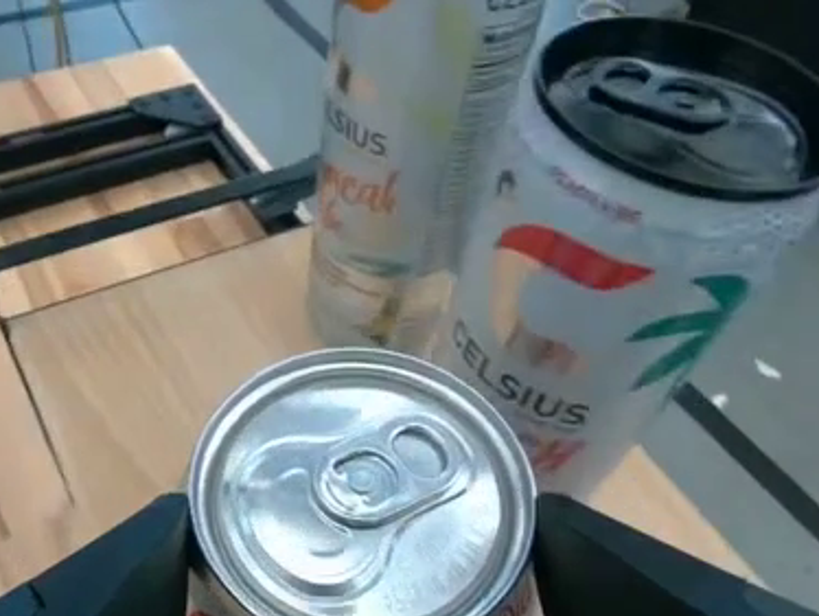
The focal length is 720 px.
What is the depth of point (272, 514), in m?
0.105
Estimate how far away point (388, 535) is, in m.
0.103
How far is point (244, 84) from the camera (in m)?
2.237
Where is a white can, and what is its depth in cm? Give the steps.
Position in the image: (638, 288)
Endpoints: (480, 191), (744, 304)
Apparent size = √((744 − 480)² + (304 − 191)²) = 287 px
Real size ≈ 5.3 cm
Distance from the camera = focal length × real size / apparent size = 720 × 5.3 / 287 = 13.3 cm
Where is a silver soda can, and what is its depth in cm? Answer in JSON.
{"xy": [364, 551], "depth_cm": 10.2}
